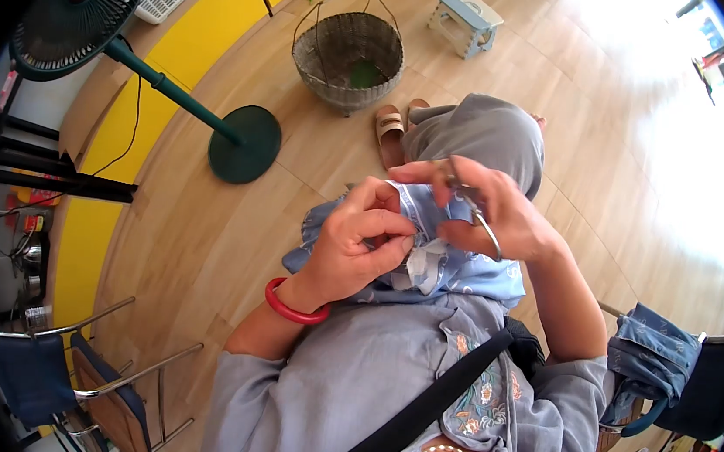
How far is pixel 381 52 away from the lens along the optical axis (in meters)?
0.836

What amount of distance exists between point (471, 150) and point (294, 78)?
2.861 feet

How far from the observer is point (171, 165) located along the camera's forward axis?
2.946 ft

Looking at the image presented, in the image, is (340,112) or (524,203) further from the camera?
(340,112)

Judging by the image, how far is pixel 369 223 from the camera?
21.0cm

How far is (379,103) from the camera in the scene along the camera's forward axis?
89.7 cm

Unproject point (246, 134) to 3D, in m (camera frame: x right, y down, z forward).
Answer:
(-0.408, -0.326, 0.845)

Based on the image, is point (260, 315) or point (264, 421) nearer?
point (264, 421)

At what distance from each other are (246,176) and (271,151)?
0.418ft

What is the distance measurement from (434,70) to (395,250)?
3.131 feet

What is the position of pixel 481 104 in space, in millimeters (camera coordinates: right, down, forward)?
(175, -182, 337)

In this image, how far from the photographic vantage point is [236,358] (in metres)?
0.276

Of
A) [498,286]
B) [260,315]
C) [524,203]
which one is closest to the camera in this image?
[524,203]

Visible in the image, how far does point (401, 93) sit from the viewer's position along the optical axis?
0.885 metres

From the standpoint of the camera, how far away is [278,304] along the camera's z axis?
0.835 ft

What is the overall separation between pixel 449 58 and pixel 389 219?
1.026 m

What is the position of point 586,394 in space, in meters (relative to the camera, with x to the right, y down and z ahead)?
(0.238, 0.176, 0.162)

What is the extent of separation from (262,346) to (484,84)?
42.91 inches

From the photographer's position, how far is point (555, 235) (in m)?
0.190

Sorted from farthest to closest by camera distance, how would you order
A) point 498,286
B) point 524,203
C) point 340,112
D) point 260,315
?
point 340,112, point 498,286, point 260,315, point 524,203

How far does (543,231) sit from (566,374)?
0.188 metres

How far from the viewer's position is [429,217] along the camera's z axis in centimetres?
26.0
